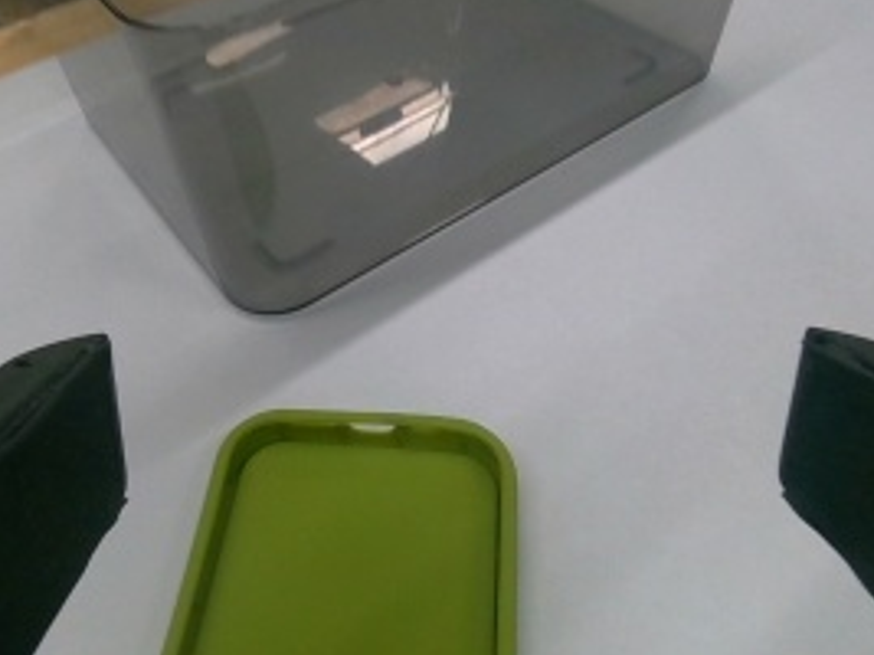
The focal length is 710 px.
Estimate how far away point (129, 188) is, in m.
0.273
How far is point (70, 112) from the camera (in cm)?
31.0
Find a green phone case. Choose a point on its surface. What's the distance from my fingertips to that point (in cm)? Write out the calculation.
Where the fingertips would meet: pixel (443, 358), depth ~ 11.2 cm
Green phone case: pixel (345, 571), depth ~ 17.0 cm
Forward = object depth - fingertip depth = 17.0 - 11.2 = 5.8 cm
Right of the fingertips ~ -1.8 cm
Down from the fingertips ~ 5.5 cm
Straight-line distance = sqrt(forward**2 + right**2 + down**2) = sqrt(5.8**2 + (-1.8)**2 + 5.5**2) = 8.2 cm
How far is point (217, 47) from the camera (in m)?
0.153
